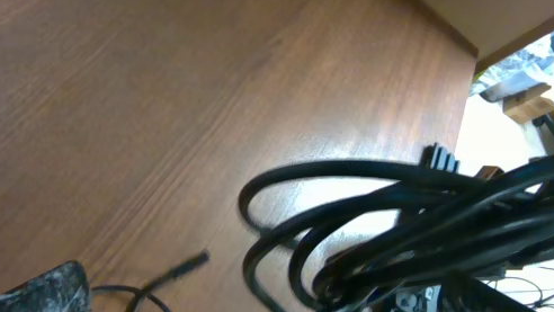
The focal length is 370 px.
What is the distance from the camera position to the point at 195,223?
43.8cm

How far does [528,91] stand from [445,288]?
2813 millimetres

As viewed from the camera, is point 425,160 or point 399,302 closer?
point 399,302

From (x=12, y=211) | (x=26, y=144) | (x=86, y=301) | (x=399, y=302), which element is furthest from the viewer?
(x=399, y=302)

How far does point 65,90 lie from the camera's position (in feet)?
1.399

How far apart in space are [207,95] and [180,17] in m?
0.129

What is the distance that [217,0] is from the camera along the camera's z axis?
1.879ft

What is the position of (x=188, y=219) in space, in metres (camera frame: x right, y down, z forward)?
(-0.106, 0.075, 0.436)

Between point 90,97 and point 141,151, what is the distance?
89 mm

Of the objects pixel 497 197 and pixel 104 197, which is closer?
pixel 497 197

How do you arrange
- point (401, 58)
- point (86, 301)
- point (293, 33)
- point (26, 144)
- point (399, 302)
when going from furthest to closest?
point (401, 58)
point (293, 33)
point (399, 302)
point (26, 144)
point (86, 301)

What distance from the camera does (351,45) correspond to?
0.669 metres

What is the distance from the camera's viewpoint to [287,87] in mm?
571

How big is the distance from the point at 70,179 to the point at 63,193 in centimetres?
1.6

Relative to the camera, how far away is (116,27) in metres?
0.482

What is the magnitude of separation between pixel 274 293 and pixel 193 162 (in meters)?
0.192

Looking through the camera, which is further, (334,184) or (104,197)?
(334,184)

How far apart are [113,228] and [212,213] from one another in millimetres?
114

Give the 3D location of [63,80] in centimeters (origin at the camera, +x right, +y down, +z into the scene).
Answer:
(-25.5, -9.0, 42.9)

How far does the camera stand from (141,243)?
405 mm

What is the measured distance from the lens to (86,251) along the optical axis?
0.379 meters

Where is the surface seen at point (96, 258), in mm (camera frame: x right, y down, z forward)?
(-191, 108, 381)

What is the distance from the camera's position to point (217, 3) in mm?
570
